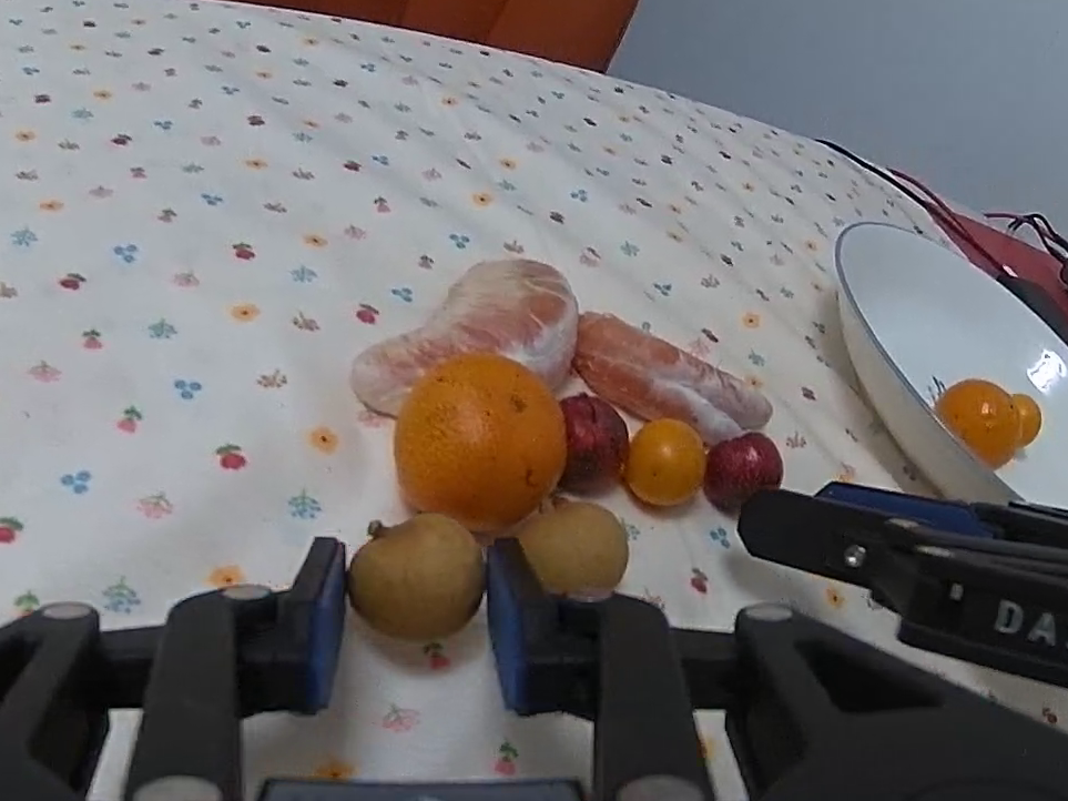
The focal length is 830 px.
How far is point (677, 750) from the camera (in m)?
0.068
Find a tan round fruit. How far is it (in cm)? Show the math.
Position in the image: (415, 590)
Edge pixels: (416, 517), (416, 642)
Span in pixels = 642 - 517 = 125 px
Physical span ≈ 2.4 cm
Distance = focal length × physical span / span in pixels = 830 × 2.4 / 125 = 15.9 cm
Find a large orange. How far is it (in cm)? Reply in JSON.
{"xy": [481, 440], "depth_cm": 18.3}
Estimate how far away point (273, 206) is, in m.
0.283
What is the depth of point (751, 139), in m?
0.506
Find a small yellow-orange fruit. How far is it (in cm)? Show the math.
Position in the image: (667, 463)
Edge pixels: (654, 508), (677, 420)
Span in pixels = √((677 - 654)² + (508 - 420)²) = 91 px
Physical span ≈ 2.6 cm
Distance = focal length × physical span / span in pixels = 830 × 2.6 / 91 = 23.7 cm
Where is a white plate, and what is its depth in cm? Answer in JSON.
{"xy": [892, 311], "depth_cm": 35.0}
